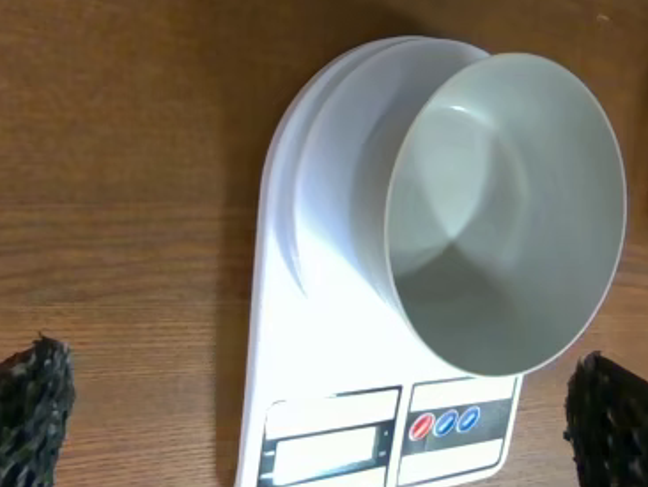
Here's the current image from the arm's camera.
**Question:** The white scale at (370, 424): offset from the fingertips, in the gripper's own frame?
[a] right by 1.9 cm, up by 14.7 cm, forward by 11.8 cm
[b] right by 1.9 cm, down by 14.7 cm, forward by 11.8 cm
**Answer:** b

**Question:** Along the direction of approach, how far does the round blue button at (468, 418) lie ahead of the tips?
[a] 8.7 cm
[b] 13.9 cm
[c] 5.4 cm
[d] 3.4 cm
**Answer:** b

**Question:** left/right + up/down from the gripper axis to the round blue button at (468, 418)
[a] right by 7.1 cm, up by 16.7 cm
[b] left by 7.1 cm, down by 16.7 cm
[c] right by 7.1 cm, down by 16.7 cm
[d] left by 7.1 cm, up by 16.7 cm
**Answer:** c

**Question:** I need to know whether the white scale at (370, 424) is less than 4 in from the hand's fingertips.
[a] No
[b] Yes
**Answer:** a

